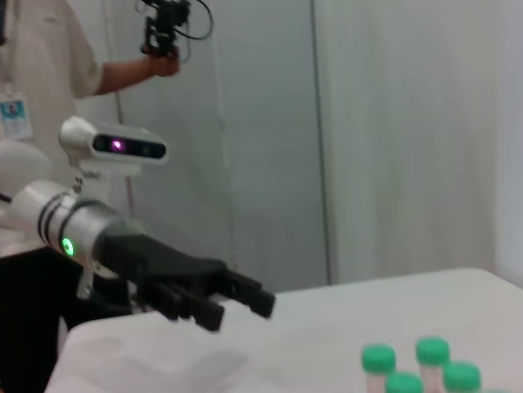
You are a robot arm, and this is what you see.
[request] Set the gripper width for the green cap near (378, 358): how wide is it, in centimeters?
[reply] 2.0 cm
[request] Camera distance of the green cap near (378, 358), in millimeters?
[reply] 340 mm
